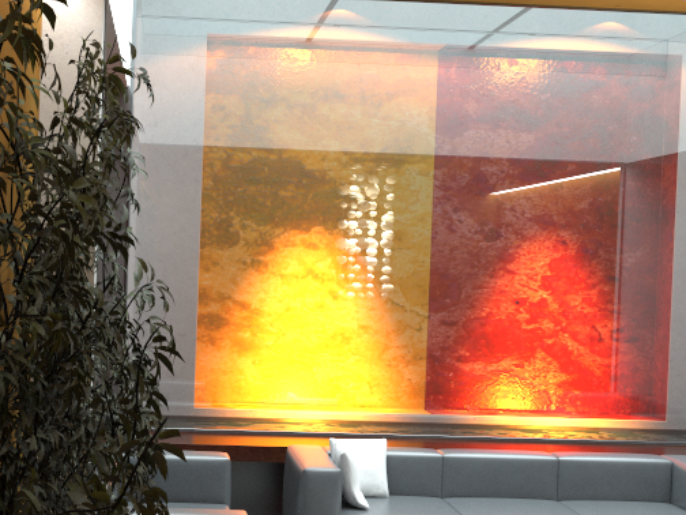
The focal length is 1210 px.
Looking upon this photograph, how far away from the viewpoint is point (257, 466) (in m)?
8.26

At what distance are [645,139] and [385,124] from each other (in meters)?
1.93

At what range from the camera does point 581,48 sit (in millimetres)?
9086

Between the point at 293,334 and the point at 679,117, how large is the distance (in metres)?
3.27

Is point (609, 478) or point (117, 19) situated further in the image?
point (609, 478)

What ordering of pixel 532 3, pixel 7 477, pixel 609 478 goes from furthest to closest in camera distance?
pixel 609 478
pixel 532 3
pixel 7 477

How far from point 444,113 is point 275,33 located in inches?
53.5

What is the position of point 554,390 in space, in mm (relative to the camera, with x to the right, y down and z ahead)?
(1549, 980, 9050)

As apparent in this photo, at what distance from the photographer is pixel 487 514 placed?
7294 millimetres

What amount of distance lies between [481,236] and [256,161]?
173cm

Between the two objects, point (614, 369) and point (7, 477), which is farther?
point (614, 369)

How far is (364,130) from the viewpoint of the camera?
8849 mm

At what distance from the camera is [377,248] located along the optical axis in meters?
8.86

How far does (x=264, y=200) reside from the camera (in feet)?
28.7

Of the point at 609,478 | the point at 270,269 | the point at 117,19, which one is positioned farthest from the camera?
the point at 270,269

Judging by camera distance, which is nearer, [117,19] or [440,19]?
[117,19]

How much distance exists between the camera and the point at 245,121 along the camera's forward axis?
872cm

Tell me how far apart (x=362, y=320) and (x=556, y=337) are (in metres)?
1.44

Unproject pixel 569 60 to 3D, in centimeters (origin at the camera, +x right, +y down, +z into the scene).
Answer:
(164, -143, 907)

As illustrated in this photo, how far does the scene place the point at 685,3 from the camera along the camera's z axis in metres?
5.29

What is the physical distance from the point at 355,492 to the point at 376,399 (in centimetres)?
170

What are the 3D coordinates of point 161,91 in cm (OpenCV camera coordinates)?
(-131, -119, 863)

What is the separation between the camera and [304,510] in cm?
700
